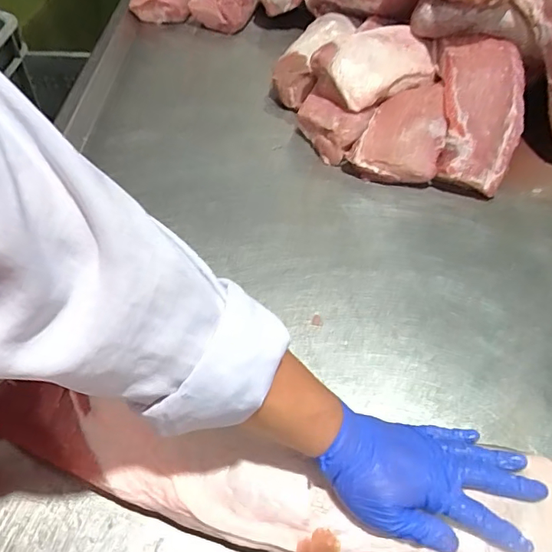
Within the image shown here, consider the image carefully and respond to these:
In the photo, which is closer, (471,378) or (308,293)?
(471,378)

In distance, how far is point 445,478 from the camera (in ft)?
1.257

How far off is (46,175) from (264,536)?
1.034 ft

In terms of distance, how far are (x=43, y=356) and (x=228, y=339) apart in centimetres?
10.9

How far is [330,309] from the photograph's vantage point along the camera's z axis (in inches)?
23.22

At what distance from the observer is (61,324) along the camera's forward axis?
26.7cm

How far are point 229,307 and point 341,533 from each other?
208 mm

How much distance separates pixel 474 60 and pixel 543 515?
66.2 cm

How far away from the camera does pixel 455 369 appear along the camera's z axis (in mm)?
534

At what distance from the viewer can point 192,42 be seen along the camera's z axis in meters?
1.023

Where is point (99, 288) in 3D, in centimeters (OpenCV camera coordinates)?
(-9.9, 0.7, 26.9)

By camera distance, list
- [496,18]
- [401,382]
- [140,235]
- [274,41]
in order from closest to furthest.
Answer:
[140,235] → [401,382] → [496,18] → [274,41]

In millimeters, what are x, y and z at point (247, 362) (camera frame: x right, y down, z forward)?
(-19, 56, 311)

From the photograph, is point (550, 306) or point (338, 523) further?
point (550, 306)

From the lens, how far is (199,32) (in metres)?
1.034

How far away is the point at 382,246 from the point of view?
2.128ft

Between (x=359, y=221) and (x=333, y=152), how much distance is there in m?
0.145

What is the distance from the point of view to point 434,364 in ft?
1.765

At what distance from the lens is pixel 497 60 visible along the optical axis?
29.90 inches

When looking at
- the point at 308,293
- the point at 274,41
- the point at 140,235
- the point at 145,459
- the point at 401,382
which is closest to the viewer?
the point at 140,235

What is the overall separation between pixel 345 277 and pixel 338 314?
0.057m

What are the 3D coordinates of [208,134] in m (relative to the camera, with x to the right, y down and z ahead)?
(-0.112, -0.233, 0.790)

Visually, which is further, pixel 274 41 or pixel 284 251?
pixel 274 41
